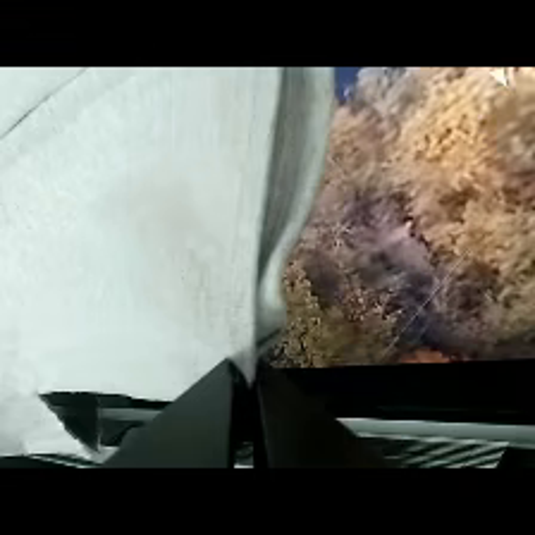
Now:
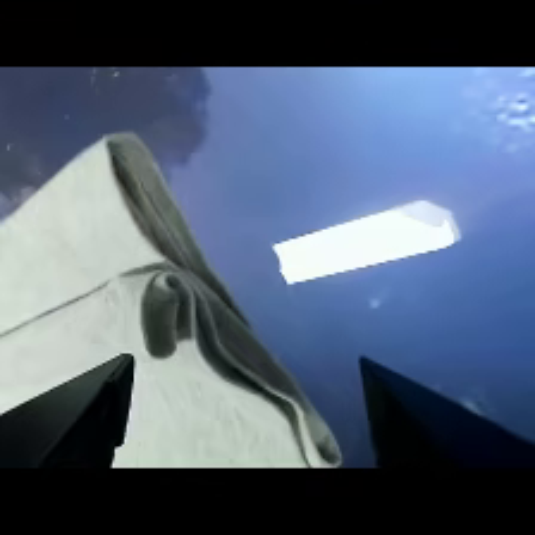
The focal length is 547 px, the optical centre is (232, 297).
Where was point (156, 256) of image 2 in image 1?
out of view
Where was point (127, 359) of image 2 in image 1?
on the gripper
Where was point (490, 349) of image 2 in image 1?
out of view
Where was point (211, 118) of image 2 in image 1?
out of view
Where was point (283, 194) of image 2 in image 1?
out of view
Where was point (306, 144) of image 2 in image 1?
out of view
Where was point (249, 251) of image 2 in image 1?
out of view
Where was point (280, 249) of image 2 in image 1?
out of view
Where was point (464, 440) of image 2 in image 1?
on the gripper
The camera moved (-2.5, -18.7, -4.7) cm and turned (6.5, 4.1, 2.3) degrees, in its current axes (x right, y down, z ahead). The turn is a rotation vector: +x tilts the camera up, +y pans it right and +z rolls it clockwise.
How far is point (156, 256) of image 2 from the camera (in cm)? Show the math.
Same point in image 1: out of view, so can't triangulate
Depth ≈ 23.6 cm
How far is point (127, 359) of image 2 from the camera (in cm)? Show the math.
Same point in image 1: it moves with the camera, so can't triangulate
Depth ≈ 16.2 cm
